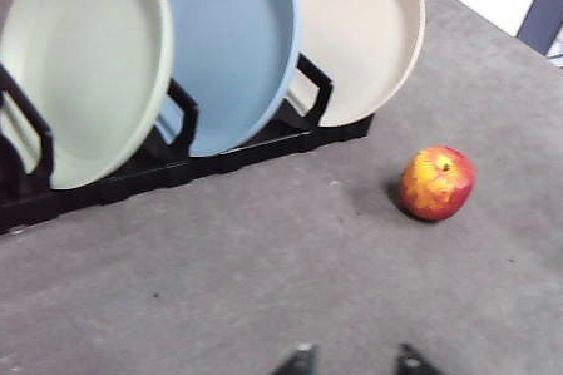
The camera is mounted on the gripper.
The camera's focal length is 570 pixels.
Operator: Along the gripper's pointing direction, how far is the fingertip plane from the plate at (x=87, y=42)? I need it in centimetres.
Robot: 38.0 centimetres.
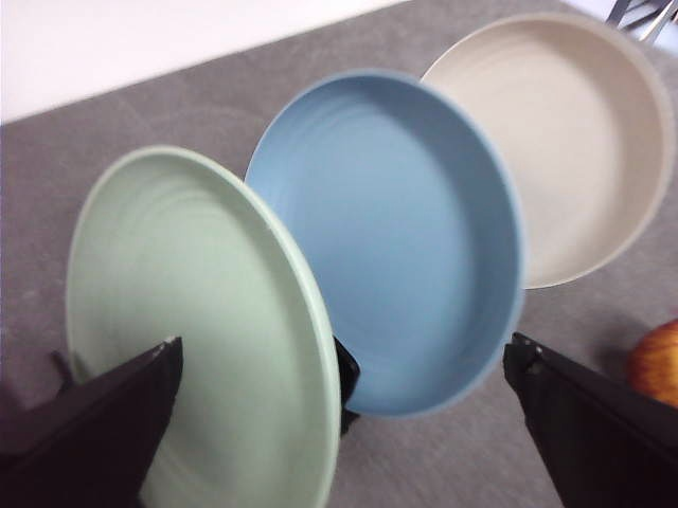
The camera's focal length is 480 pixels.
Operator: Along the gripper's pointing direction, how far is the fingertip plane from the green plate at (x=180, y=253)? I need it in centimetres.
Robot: 12.2 centimetres.
